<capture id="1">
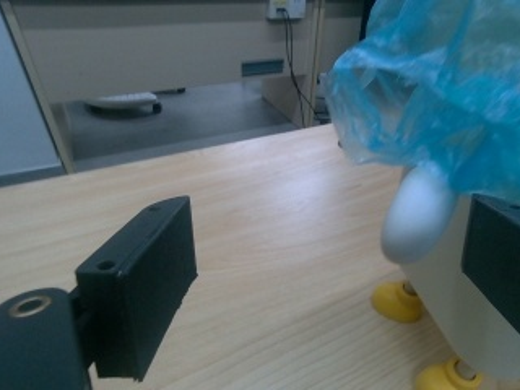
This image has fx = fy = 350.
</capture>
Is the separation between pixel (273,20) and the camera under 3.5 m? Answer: Yes.
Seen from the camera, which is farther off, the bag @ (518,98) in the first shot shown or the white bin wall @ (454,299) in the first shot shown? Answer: The white bin wall.
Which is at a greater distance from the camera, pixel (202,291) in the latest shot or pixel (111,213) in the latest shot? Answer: Pixel (111,213) in the latest shot.
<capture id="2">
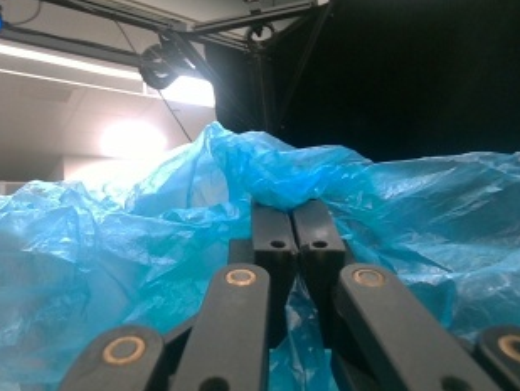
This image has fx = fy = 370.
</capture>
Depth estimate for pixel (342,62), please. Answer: 1.584 m.
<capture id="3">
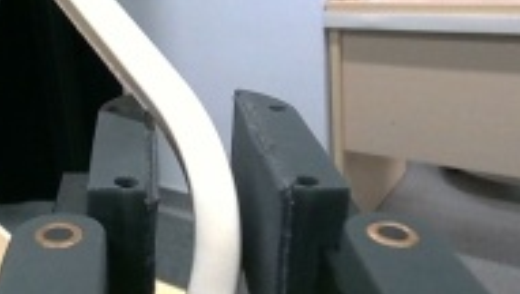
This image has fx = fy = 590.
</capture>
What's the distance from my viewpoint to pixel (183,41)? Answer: 1.804 m.
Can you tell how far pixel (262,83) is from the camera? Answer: 1.726 m.
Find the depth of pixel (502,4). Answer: 1.408 m.
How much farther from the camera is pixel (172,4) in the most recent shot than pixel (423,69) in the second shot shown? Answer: 0.407 m.
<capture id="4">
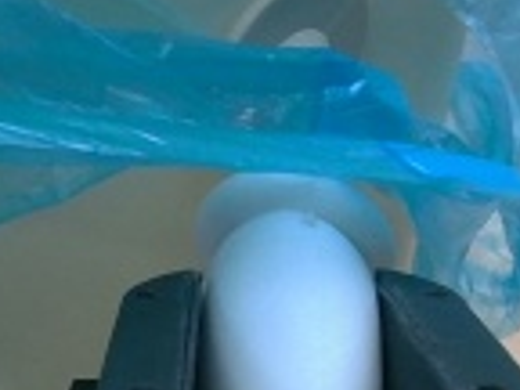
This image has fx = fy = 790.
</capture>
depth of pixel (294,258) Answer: 0.099 m.
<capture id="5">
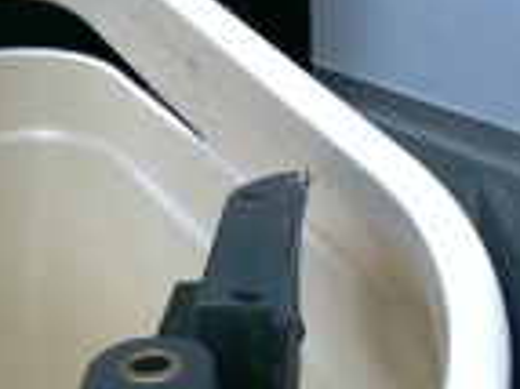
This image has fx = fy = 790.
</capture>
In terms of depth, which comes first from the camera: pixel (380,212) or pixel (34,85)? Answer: Pixel (380,212).
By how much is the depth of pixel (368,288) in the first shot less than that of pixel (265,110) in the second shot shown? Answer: 1.461 m.
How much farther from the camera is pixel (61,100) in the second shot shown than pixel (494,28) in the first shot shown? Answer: 2.733 m.
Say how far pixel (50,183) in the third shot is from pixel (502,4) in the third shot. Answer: 1.389 m.
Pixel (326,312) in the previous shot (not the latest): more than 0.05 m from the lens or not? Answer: Yes.
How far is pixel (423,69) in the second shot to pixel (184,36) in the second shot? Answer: 1.053 m.
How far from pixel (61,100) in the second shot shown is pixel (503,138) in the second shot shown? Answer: 2.955 m.
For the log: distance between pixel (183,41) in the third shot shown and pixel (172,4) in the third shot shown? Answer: 0.122 m.
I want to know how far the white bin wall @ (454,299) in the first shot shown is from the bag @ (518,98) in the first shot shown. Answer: 0.133 m.
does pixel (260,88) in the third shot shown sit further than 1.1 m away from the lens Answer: Yes.
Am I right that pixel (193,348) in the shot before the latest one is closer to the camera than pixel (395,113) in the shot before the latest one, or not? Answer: Yes.
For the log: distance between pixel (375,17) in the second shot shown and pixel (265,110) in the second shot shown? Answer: 0.621 m.
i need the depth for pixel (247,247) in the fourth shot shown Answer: 0.105 m.
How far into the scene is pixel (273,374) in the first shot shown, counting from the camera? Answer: 0.275 m.
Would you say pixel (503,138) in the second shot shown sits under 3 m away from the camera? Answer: Yes.
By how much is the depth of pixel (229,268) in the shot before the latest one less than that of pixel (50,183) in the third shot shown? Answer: 1.795 m.
